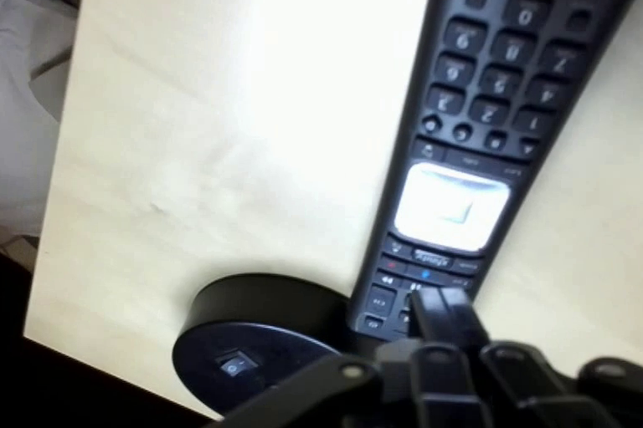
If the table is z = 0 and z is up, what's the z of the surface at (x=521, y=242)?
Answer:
Relative to the table, the height of the surface at (x=521, y=242) is 0.0 cm.
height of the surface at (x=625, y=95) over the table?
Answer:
Measured up from the table, the surface at (x=625, y=95) is at 0.0 cm.
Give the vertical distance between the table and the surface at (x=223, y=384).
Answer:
The surface at (x=223, y=384) is 3.5 cm above the table.
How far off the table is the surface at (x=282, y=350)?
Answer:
Measured up from the table, the surface at (x=282, y=350) is at 3.2 cm.
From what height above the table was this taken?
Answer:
The camera is 18.2 cm above the table.
